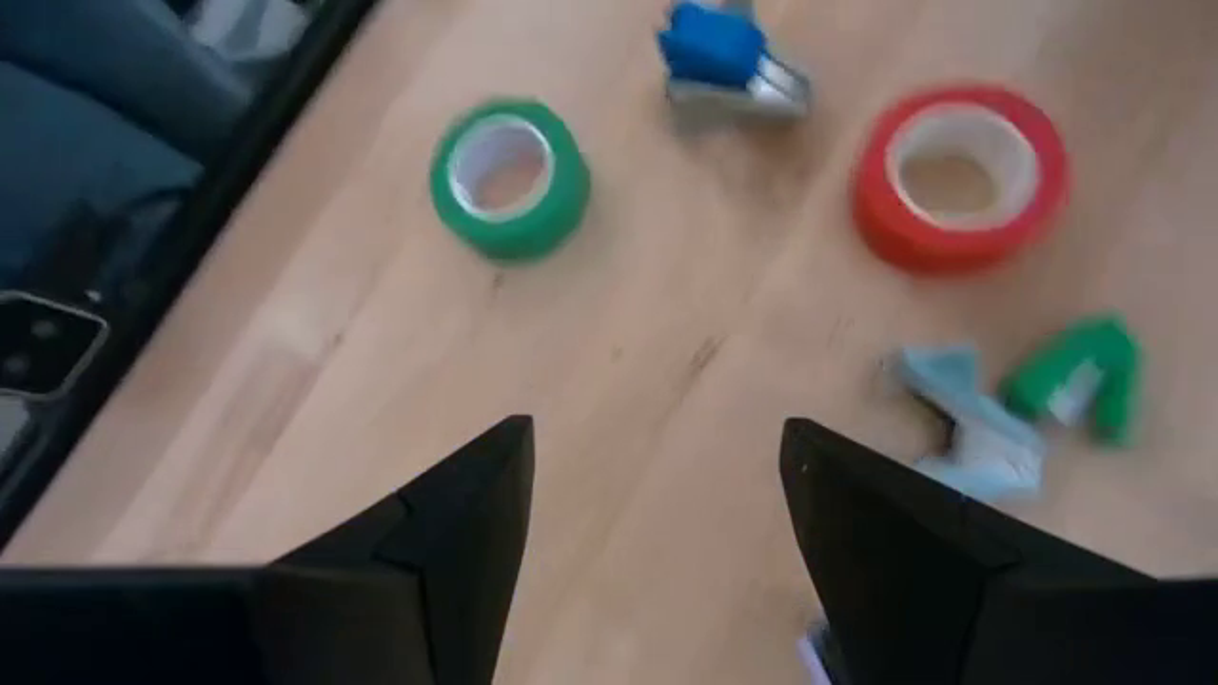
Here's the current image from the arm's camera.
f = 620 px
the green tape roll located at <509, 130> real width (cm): 6.4
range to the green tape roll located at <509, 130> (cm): 24.1
